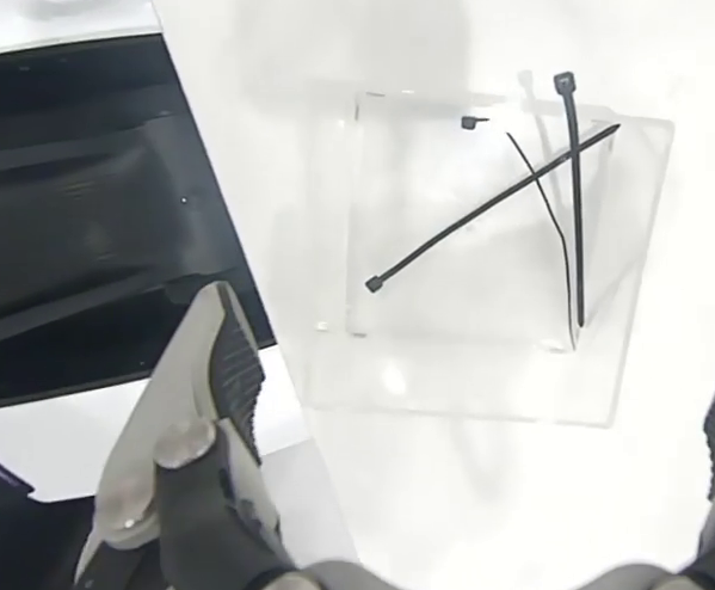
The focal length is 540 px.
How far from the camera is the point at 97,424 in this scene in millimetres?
638

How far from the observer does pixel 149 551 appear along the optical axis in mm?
84

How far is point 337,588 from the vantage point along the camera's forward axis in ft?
0.221

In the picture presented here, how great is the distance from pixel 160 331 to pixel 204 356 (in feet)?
1.833

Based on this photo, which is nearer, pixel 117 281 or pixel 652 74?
pixel 652 74

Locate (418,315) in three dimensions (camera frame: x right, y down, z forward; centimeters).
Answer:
(2.4, 0.7, 19.3)

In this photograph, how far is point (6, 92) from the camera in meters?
0.583

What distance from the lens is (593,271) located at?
175 millimetres

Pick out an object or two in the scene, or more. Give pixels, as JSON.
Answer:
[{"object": "clear tray", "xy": [448, 372]}]

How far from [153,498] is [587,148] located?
0.148m

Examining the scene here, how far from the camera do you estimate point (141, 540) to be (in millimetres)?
84

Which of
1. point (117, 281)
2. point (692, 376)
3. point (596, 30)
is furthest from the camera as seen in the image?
point (117, 281)

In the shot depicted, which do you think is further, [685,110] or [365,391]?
[365,391]

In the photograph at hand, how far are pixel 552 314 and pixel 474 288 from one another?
30 mm

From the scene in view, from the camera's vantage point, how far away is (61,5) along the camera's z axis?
47.3 centimetres

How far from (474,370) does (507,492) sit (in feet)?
0.187

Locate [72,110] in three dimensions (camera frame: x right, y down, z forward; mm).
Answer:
(-274, -193, 616)

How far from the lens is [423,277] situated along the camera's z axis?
0.188 metres
